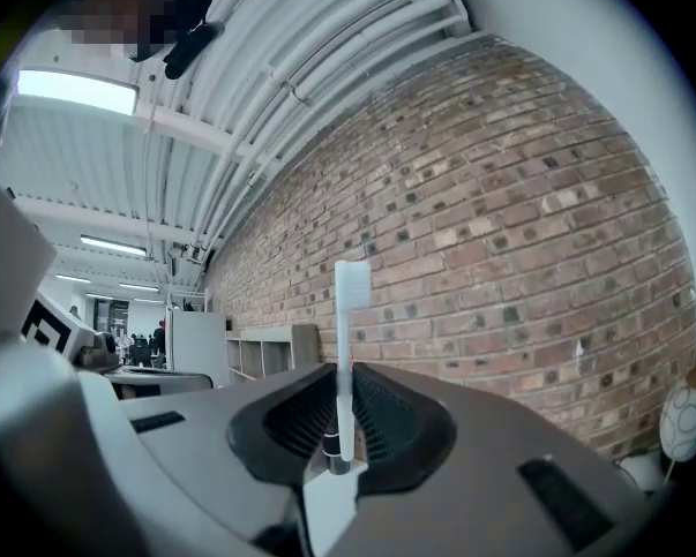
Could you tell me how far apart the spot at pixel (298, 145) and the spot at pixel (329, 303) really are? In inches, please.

Approximately 45.6 inches.

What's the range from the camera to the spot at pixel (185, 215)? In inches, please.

Approximately 71.3 inches.

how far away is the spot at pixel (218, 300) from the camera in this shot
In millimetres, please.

Approximately 1928 millimetres.

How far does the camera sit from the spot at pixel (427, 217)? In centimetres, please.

Approximately 49.5 centimetres.

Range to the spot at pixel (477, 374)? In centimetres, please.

Approximately 35.4 centimetres.

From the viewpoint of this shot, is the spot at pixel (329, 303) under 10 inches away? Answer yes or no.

No.

